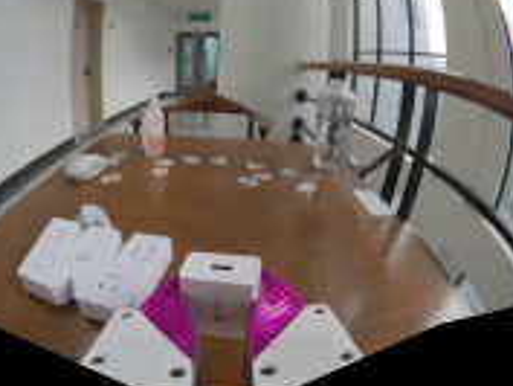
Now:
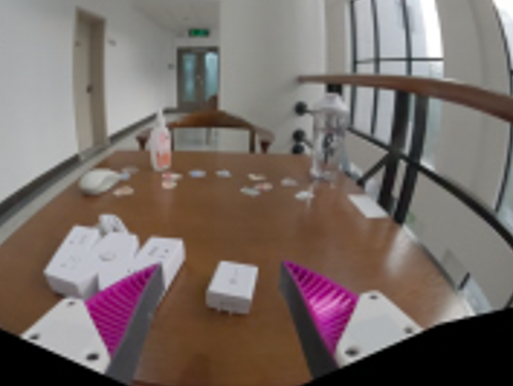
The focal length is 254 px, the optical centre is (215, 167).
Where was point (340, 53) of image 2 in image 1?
[342, 42]
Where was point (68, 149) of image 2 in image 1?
[63, 132]
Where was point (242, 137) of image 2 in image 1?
[240, 123]
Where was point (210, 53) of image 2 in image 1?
[210, 38]
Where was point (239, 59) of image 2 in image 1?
[239, 43]
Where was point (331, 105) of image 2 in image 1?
[338, 93]
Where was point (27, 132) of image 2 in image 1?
[22, 115]
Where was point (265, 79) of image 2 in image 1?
[265, 65]
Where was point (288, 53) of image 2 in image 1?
[290, 39]
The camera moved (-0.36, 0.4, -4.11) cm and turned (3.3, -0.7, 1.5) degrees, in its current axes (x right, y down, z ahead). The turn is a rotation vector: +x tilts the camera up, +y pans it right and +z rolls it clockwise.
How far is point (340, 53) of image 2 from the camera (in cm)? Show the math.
In image 1: (342, 42)
Lens distortion: too large to triangulate
Estimated depth ≈ 569.1 cm
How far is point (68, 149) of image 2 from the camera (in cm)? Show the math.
In image 1: (63, 132)
Lens distortion: too large to triangulate
Estimated depth ≈ 279.4 cm
